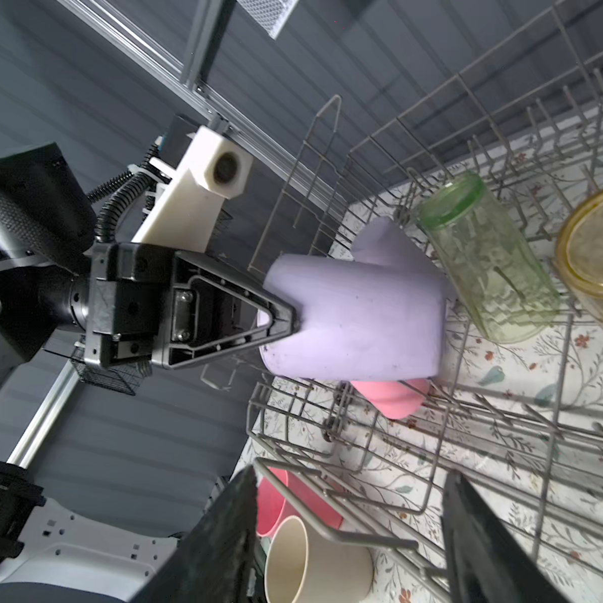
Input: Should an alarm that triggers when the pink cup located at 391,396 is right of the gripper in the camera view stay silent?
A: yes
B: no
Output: B
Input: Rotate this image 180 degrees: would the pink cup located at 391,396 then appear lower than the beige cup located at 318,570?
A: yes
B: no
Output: A
